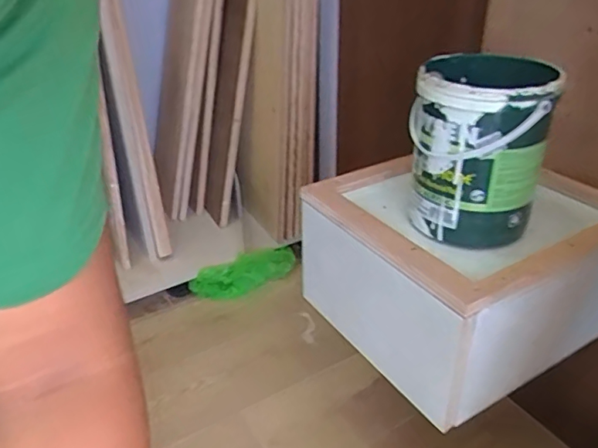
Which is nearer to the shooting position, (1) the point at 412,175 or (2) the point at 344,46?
(1) the point at 412,175

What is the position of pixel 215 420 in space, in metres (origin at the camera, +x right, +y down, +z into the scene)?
(-0.175, 0.414, 1.112)

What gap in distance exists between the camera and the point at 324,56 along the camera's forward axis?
1401 millimetres

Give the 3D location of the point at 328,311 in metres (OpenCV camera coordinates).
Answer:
(0.048, 0.142, 0.858)

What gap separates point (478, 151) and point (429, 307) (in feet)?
0.669

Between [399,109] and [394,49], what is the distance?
13.4cm

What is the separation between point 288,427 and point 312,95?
32.57 inches

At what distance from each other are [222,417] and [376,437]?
0.324 meters

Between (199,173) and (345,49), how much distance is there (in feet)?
1.898

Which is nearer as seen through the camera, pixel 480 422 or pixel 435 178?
pixel 435 178

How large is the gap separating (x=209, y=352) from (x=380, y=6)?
0.920m

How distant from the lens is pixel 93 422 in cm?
28.8

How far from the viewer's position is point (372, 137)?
1320 millimetres

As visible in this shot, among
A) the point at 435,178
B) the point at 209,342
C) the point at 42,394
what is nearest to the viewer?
the point at 42,394

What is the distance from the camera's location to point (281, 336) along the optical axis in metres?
1.352

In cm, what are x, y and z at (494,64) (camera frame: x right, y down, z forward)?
(24.5, -19.9, 66.0)

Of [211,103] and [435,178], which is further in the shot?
[211,103]

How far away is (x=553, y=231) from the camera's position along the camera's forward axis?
0.776 m

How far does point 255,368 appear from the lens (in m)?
1.253

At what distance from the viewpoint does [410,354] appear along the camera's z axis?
2.239 feet

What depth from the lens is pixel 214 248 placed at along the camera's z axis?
1.613m

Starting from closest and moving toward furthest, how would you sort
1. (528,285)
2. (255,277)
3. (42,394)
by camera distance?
(42,394) < (528,285) < (255,277)

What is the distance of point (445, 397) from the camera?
0.658 meters
